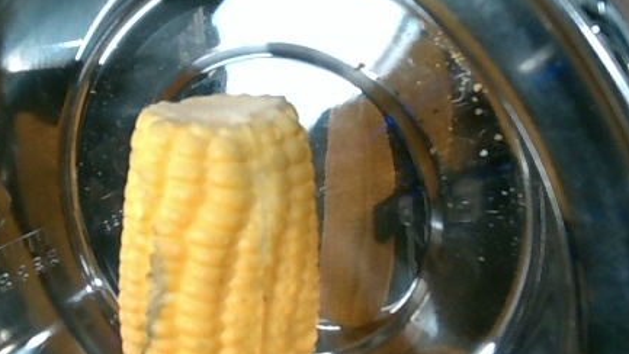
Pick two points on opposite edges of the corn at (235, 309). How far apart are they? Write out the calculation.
Actual size ≈ 4.5 cm
Endpoints: (119, 309), (317, 309)
Size in the image = 317 - 119 = 198 px
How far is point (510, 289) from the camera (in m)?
0.20
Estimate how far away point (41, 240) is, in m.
0.24
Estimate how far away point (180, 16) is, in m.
0.22
